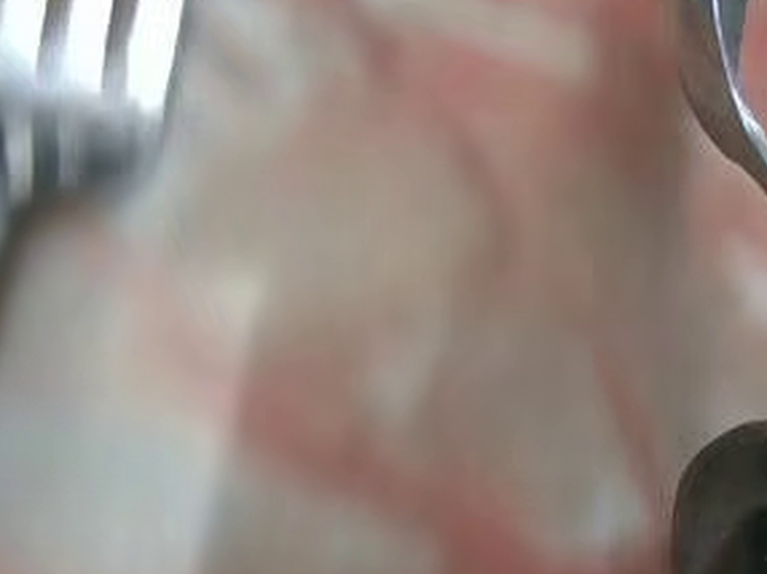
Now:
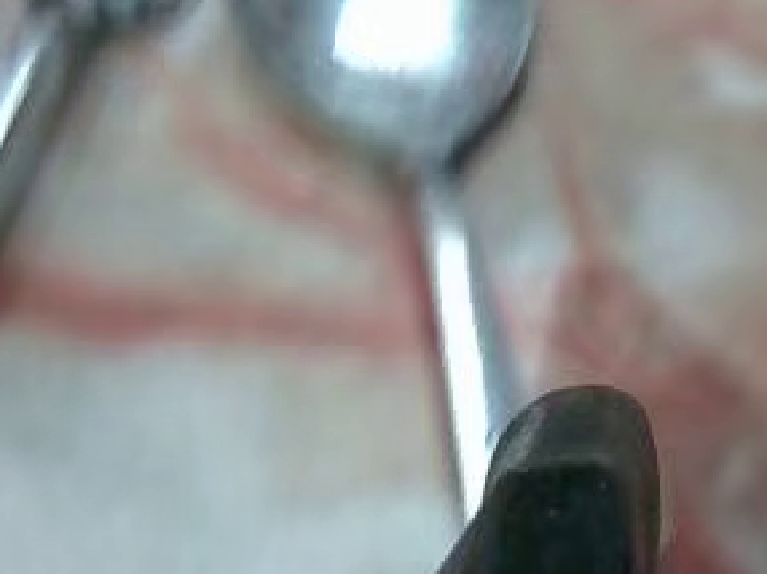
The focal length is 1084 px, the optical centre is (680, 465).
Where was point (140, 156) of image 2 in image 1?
[118, 390]
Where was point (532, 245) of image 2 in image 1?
[607, 503]
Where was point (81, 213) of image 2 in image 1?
[46, 481]
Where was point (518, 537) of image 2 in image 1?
on the gripper
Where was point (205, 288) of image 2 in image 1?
out of view
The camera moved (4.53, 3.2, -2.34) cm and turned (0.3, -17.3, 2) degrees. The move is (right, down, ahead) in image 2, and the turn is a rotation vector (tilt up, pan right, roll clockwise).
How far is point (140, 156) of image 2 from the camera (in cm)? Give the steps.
In image 1: (118, 390)
Lens distortion: small
Without the rotation = (118, 390) rotated by (-0.3, 17.3, -2) degrees = (485, 415)
Disparity in x = 485 - 140 = 345 px
Pixels from centre = 485 - 680 = -195 px
Depth = (focal length · move right - pixels from centre · move ahead) / disparity = (1084 · 4.53 - (-195) · (-2.34)) / 345 = (4910.52 - 456.3) / 345 = 4454.22 / 345 = 12.9 cm
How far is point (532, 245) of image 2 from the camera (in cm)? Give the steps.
In image 1: (607, 503)
Lens distortion: small
Without the rotation = (607, 503) rotated by (-0.3, 17.3, -2) degrees = (941, 507)
Disparity in x = 941 - 532 = 409 px
Pixels from centre = 941 - 680 = 261 px
Depth = (focal length · move right - pixels from centre · move ahead) / disparity = (1084 · 4.53 - 261 · (-2.34)) / 409 = (4910.52 - (-610.74)) / 409 = 5521.26 / 409 = 13.5 cm
